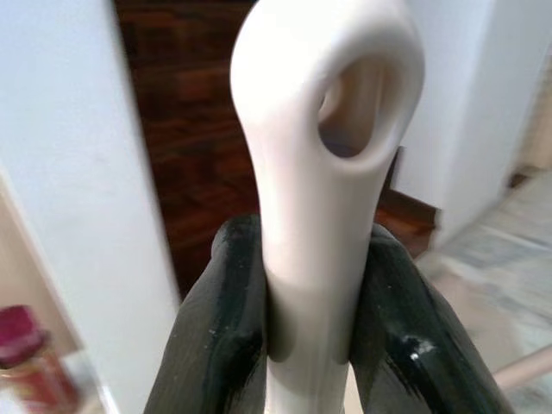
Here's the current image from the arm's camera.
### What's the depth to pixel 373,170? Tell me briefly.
The z-distance from the camera to pixel 373,170 is 5.9 cm.

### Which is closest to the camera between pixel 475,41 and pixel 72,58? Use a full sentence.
Of pixel 475,41 and pixel 72,58, nearest the camera position is pixel 72,58.

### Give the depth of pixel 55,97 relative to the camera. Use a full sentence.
The distance between the camera and pixel 55,97 comes out to 36.6 cm.

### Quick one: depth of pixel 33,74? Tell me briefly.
The distance from the camera to pixel 33,74 is 34.7 cm.

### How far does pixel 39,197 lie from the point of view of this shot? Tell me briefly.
The z-distance from the camera to pixel 39,197 is 39.2 cm.

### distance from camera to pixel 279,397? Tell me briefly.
The range from the camera to pixel 279,397 is 8.6 cm.

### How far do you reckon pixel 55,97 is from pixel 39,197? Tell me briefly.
From pixel 55,97 to pixel 39,197 it is 11.2 cm.

